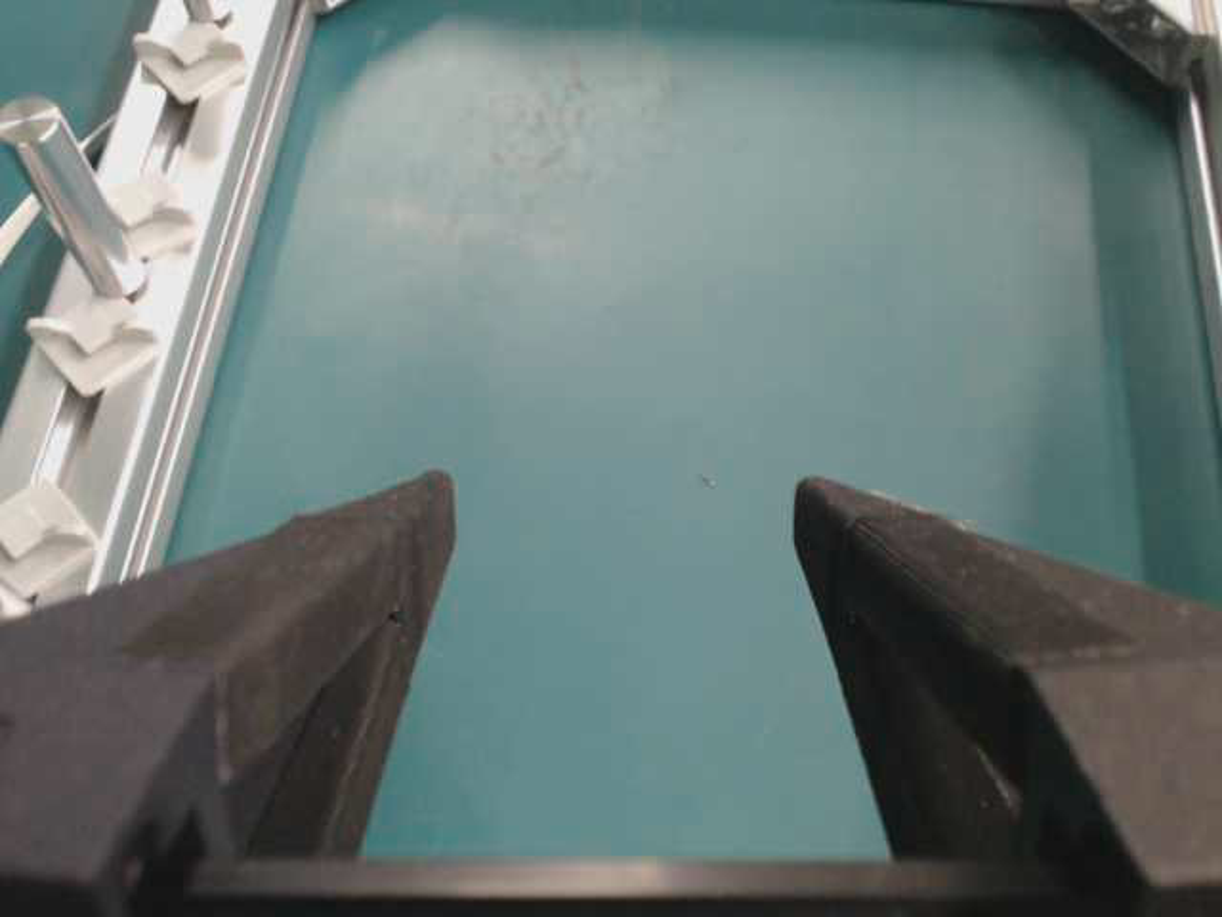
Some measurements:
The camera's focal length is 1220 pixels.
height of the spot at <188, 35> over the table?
0.037 m.
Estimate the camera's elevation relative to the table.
0.257 m.
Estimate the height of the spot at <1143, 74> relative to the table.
0.000 m.
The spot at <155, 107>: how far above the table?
0.032 m.
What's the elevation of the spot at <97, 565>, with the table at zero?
0.032 m.
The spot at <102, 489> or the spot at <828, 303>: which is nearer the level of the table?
The spot at <828, 303>.
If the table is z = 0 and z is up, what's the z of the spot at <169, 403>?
0.022 m.
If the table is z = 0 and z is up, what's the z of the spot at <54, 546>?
0.034 m.
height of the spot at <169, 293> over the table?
0.032 m.
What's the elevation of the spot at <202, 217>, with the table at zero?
0.031 m.
